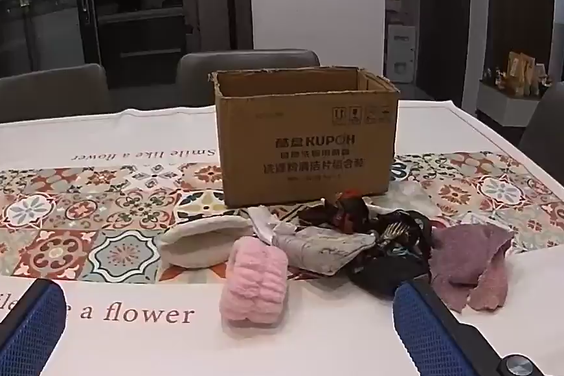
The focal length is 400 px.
**To get to the cardboard box seen at (x=307, y=133), what vertical direction in the photo does the fluffy pink cloth seen at (x=257, y=267) need to move in?**
up

**Does the fluffy pink cloth seen at (x=257, y=267) measure over 4 in across?**
no

